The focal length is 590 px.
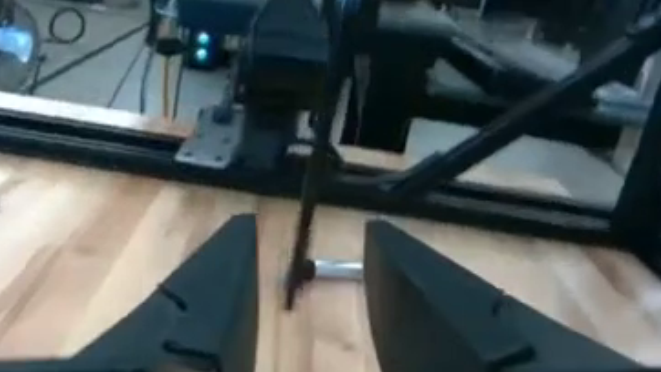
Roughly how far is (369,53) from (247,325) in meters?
0.829

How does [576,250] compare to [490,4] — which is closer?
[490,4]

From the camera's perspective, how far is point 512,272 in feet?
1.703

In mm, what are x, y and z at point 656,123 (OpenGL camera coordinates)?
(284, 57, -548)

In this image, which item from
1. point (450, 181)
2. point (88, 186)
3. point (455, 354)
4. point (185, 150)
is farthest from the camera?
point (450, 181)

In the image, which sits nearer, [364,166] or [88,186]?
[88,186]

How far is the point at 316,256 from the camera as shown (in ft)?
1.578

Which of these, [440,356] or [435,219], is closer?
[440,356]

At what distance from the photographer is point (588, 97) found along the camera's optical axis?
0.533m

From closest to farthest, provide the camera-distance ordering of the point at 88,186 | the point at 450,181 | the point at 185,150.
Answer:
the point at 88,186, the point at 185,150, the point at 450,181

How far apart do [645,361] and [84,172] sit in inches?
18.63

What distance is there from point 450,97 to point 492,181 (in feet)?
0.789

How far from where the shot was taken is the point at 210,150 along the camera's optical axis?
579 mm

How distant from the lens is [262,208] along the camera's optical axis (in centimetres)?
53.6

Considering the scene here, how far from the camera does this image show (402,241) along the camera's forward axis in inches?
3.78

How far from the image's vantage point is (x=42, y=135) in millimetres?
550

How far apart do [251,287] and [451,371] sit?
0.029m

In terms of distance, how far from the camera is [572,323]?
1.521 feet

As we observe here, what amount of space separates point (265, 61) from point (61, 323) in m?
0.271

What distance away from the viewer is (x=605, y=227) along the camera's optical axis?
599mm

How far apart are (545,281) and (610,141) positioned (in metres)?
0.454

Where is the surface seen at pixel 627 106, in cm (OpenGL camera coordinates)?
(41.2, 11.3, -86.8)

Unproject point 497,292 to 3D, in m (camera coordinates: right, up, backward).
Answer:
(0.021, -0.014, -0.080)
